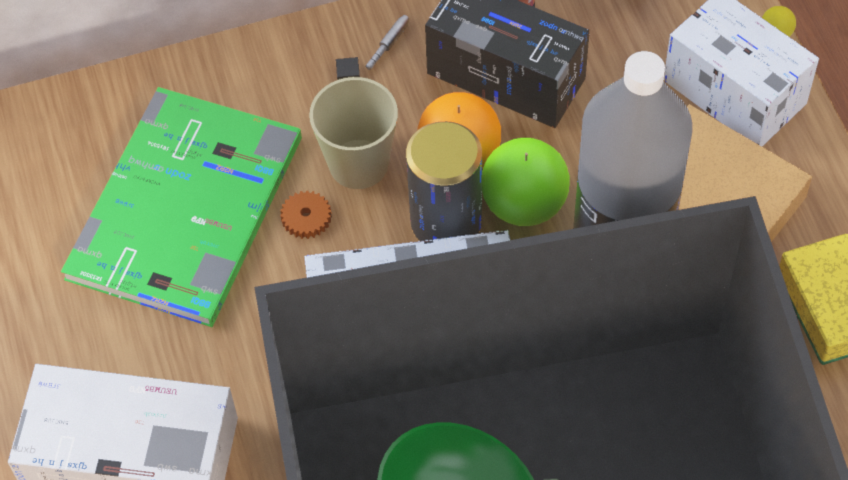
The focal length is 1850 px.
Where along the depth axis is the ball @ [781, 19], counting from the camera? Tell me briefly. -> The ball @ [781, 19] is at a depth of 1.78 meters.
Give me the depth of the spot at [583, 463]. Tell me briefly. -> Seen from the camera, the spot at [583, 463] lies at a depth of 1.58 meters.
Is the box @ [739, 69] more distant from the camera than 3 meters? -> no
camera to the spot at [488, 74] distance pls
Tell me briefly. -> The spot at [488, 74] lies at roughly 1.74 meters from the camera.
